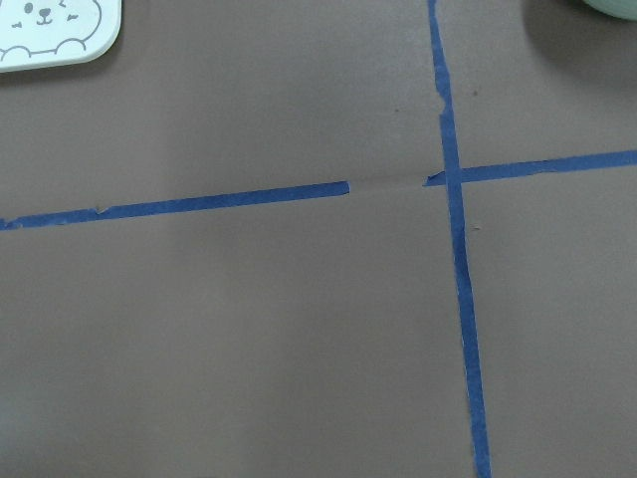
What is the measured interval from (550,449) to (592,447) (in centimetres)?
2.5

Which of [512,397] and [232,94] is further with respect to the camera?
[232,94]

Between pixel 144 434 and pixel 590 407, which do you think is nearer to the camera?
pixel 590 407

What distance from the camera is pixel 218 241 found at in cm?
33.9

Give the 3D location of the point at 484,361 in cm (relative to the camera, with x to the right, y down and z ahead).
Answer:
(10.9, 8.2, 30.4)

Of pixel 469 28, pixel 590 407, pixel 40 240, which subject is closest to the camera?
pixel 590 407

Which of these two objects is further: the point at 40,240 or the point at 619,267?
the point at 40,240

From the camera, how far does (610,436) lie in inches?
11.37

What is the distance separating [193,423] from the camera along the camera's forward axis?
327 millimetres

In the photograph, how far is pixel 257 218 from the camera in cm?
33.7

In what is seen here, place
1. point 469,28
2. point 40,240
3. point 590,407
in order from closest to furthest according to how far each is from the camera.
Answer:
point 590,407 < point 469,28 < point 40,240

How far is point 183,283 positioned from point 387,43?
231mm

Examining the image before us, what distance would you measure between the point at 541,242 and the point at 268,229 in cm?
18.8

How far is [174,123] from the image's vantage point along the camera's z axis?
0.354 metres

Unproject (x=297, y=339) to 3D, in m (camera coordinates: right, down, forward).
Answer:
(-0.016, 0.071, 0.323)

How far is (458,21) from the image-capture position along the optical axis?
1.085ft

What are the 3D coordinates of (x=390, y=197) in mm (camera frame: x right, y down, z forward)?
(50, -28, 324)

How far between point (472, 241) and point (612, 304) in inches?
3.78

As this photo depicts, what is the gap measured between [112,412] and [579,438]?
1.049 feet

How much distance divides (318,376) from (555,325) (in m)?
0.161

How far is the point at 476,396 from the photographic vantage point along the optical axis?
302 millimetres

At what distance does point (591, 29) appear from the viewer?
31.7cm

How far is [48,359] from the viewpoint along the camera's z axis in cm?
34.8
